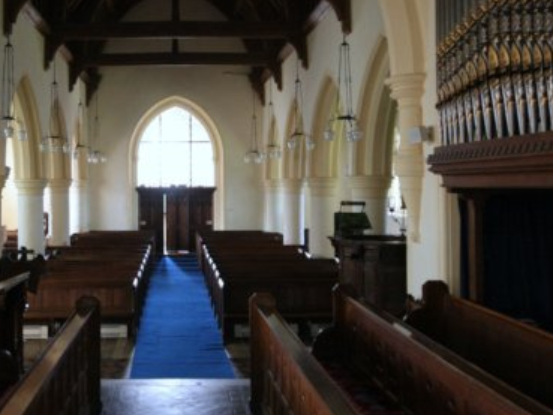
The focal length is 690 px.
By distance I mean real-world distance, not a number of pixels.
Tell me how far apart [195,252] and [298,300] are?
9.39 meters

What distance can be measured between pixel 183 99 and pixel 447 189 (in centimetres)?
1239

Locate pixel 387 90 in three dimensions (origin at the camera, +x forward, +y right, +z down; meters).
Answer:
(9.23, 1.40, -1.53)

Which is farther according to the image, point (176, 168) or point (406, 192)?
point (176, 168)

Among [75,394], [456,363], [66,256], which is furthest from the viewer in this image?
[66,256]

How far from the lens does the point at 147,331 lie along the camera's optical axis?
7466mm

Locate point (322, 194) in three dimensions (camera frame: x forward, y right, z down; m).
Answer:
(11.90, 0.74, -0.24)

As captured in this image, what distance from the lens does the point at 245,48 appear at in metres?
15.3

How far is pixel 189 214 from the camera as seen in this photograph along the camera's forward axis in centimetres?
1653

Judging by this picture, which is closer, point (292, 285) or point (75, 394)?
point (75, 394)

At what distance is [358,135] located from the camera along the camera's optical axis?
26.2ft

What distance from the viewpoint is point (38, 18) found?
954 centimetres

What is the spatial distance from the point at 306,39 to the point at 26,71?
4628mm

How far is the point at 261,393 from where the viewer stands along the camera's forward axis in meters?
4.31

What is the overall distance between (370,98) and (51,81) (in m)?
5.48

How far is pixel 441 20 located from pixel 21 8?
18.4 feet

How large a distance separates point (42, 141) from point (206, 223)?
23.5ft

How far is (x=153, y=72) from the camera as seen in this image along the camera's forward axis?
15.9 metres

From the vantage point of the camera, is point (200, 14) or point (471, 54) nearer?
point (471, 54)

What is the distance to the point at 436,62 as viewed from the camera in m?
4.52

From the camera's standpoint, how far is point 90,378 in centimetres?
420

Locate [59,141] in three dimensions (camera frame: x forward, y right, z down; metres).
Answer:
(11.30, -3.69, -1.11)

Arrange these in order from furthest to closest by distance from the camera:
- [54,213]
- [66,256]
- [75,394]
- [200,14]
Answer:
1. [200,14]
2. [54,213]
3. [66,256]
4. [75,394]
